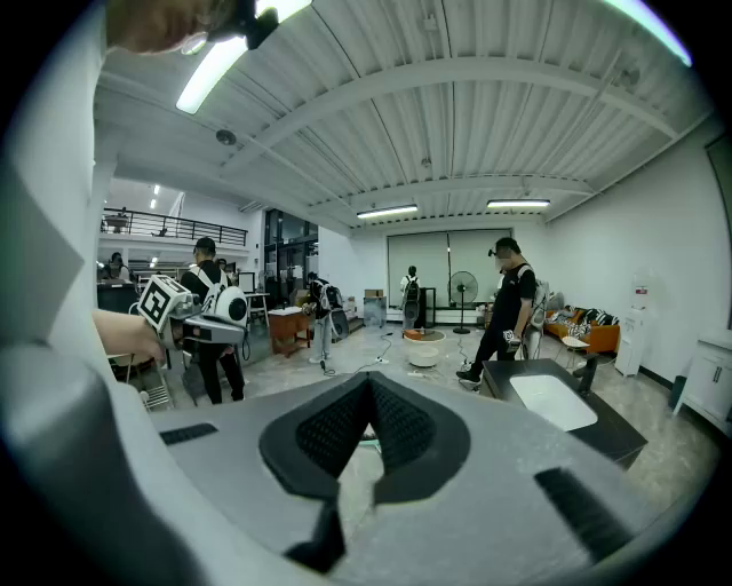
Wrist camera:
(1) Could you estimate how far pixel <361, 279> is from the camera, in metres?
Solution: 5.416 m
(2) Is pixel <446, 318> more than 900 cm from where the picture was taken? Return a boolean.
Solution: false
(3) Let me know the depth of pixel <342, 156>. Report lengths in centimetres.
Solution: 199.3 cm
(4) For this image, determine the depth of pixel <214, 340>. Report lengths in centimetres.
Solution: 22.5 cm
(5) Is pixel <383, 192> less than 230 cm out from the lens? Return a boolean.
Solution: false
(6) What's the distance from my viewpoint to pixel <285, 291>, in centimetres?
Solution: 689.0 cm
